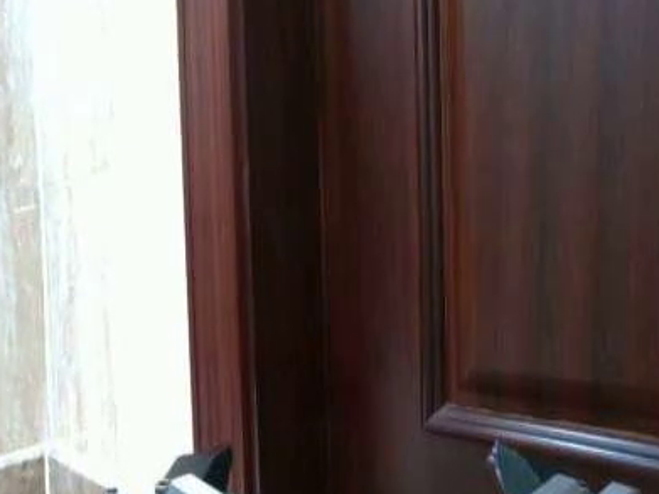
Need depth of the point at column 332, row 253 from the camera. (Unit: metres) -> approx. 0.565 metres
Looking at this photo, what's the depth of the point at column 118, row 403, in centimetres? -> approx. 67.1 centimetres
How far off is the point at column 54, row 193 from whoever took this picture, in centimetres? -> approx. 78.3 centimetres
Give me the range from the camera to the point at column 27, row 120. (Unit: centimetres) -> approx. 80.5 centimetres
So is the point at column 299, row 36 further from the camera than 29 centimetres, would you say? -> yes
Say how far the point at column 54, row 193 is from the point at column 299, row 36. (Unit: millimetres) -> approx. 438 millimetres
